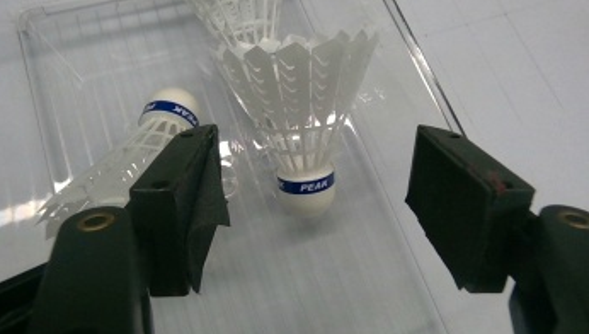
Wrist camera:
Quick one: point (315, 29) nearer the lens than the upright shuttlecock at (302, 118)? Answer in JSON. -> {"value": false}
